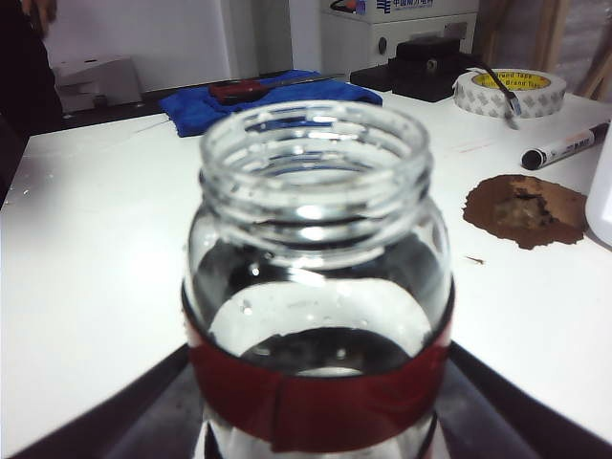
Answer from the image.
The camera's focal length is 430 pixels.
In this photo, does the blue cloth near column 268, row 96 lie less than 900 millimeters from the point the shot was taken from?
Yes.
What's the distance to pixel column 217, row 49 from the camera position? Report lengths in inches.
133.9 inches.
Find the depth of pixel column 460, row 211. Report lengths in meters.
0.313 meters.
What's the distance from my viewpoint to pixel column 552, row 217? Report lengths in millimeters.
303 millimeters.
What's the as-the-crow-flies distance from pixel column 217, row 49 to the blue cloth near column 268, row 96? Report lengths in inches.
126.4 inches.
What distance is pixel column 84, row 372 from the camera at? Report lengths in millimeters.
204 millimeters.
